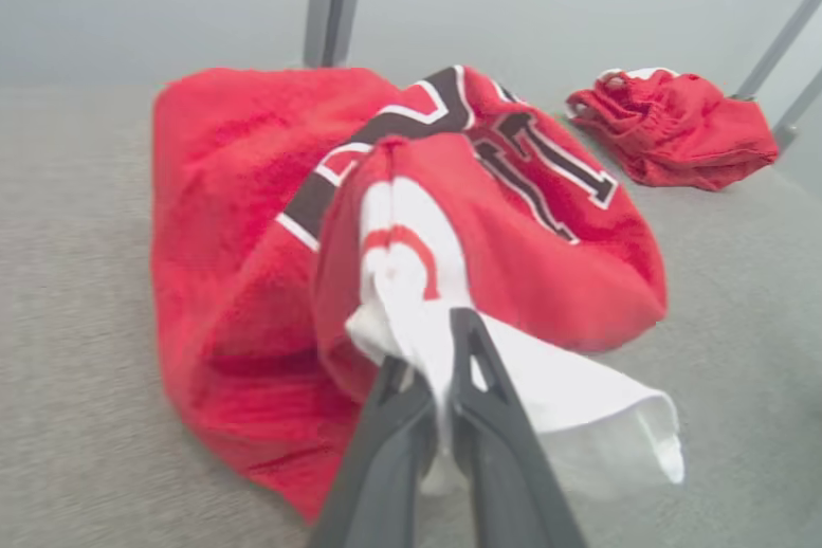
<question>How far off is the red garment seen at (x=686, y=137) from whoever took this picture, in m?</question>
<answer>0.437 m</answer>
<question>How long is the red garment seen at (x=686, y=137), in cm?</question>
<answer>16.5 cm</answer>
